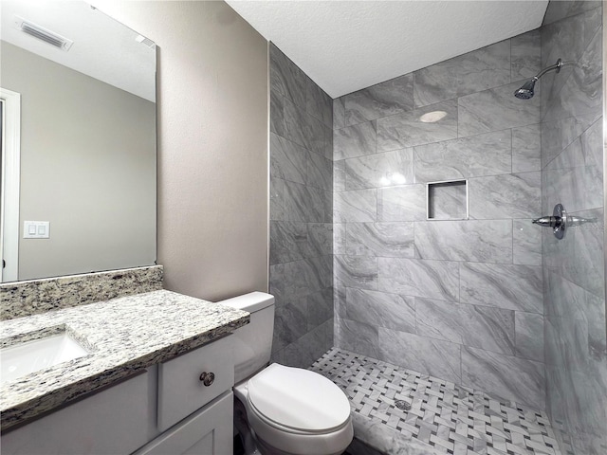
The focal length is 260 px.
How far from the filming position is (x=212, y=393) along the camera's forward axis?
2.43ft

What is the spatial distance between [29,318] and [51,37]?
962mm

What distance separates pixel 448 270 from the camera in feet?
6.46

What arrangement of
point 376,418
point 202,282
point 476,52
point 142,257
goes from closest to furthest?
point 142,257
point 202,282
point 376,418
point 476,52

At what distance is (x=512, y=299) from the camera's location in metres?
1.75

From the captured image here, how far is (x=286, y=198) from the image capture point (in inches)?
76.1

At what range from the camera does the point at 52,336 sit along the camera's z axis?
0.75 m

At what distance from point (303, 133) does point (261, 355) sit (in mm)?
1639

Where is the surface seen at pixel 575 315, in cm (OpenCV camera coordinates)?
(116, 38, 112)

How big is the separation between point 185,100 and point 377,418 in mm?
2107

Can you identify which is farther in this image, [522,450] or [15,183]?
[522,450]

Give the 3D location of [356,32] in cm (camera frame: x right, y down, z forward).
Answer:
(35, -128, 172)

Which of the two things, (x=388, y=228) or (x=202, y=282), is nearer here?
(x=202, y=282)

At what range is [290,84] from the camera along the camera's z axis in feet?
6.60

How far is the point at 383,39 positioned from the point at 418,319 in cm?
207

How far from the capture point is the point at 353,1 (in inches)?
58.8

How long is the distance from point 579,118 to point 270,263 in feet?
5.52

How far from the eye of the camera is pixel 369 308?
2.32 m

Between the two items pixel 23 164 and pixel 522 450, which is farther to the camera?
pixel 522 450

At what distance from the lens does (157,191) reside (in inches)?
46.9

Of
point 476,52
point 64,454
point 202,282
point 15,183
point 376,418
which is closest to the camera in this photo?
point 64,454

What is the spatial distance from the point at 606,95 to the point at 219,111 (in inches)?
63.2

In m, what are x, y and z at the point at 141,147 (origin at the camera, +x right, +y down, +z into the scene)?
(-0.70, -0.35, 1.13)
